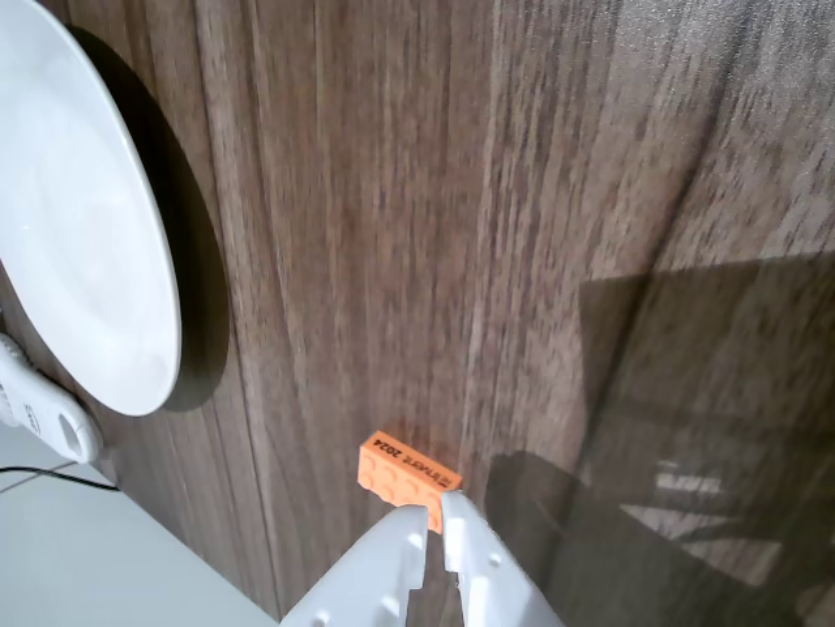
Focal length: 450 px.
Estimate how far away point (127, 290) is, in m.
0.234
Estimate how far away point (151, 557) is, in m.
0.386
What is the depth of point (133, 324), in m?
0.240
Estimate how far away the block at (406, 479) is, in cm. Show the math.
Real size ≈ 2.1 cm
Opposite edges: (391, 504), (422, 455)
Size in the image = sqrt((422 - 391)^2 + (504 - 455)^2) = 58 px
Depth = focal length * real size / size in the image = 450 * 2.1 / 58 = 16.3 cm
